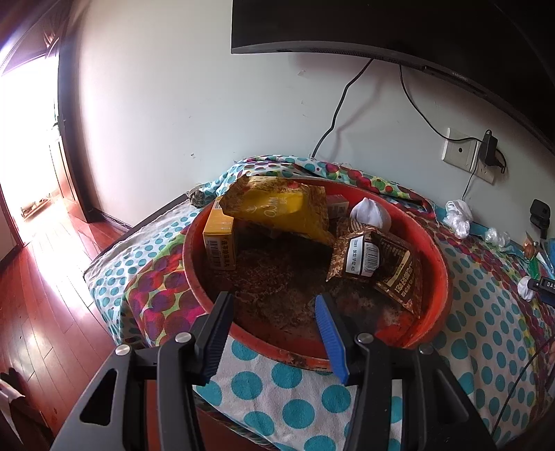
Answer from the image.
* **distance from the spot at pixel (283, 250) to the red basin near (441, 277):** 20.4 centimetres
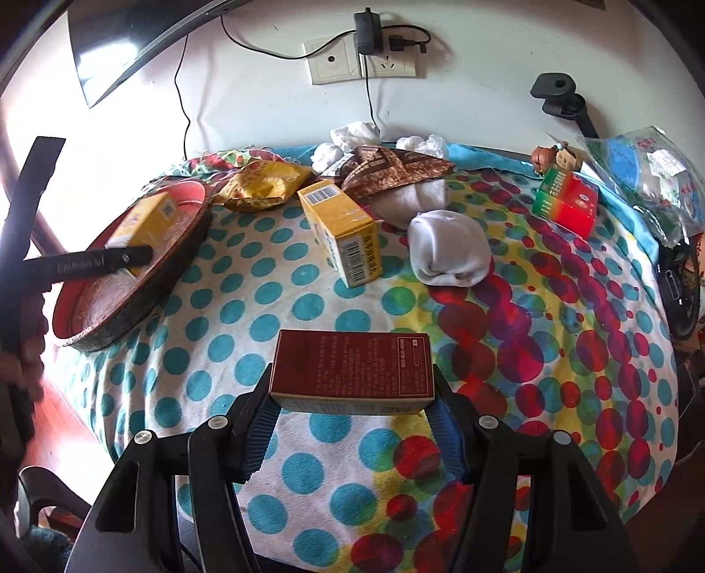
* **distance from the dark red box near (353, 368) to the yellow snack bag near (260, 185):** 27.5 centimetres
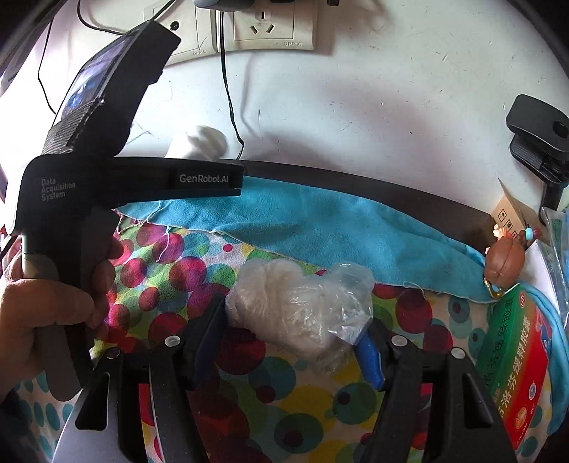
* **distance from the spot at pixel (410, 327) to the spot at pixel (233, 81):** 29.3 centimetres
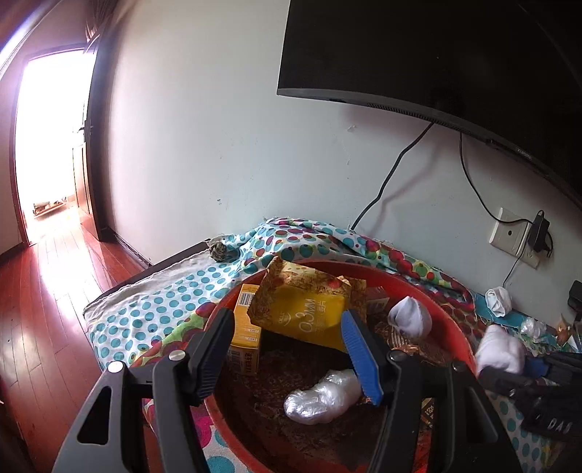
* **distance from the polka-dot cloth near (153, 313) to the red basin near (445, 332):** 55.1 centimetres
